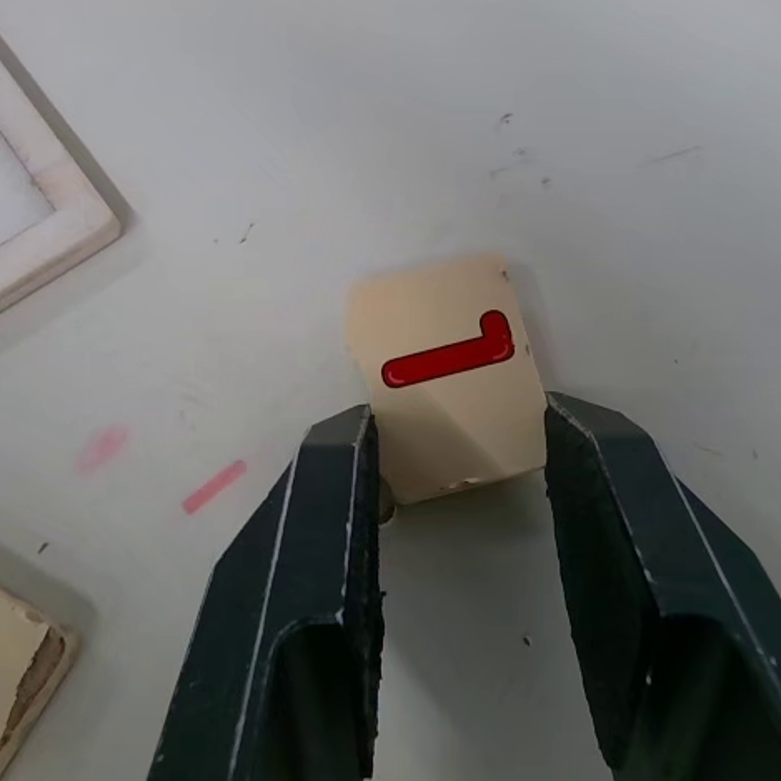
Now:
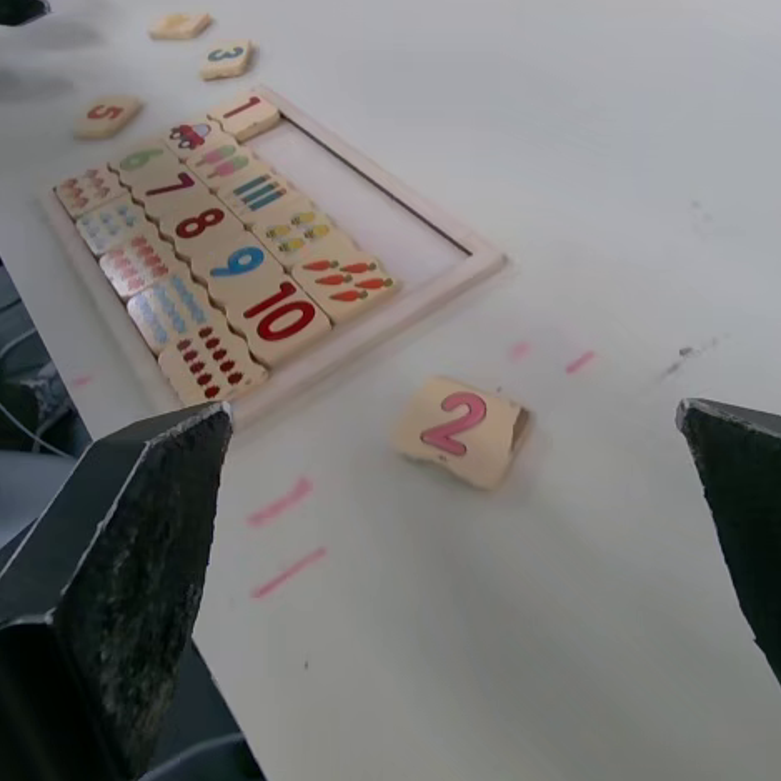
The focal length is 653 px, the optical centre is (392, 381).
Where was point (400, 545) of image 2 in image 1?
out of view
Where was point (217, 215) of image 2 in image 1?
out of view
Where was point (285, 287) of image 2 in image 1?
out of view
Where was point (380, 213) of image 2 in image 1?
out of view
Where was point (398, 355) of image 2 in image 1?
out of view
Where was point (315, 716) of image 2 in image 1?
out of view
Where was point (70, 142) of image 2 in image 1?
out of view
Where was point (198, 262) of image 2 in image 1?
out of view
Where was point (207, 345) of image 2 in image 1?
out of view
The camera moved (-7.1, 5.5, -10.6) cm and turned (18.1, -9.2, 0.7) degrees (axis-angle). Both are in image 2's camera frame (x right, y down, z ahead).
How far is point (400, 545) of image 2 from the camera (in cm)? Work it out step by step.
In image 1: out of view, so can't triangulate
Depth by eye: about 17.2 cm
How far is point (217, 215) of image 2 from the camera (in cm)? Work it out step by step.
In image 1: out of view, so can't triangulate
Depth by eye: about 27.4 cm
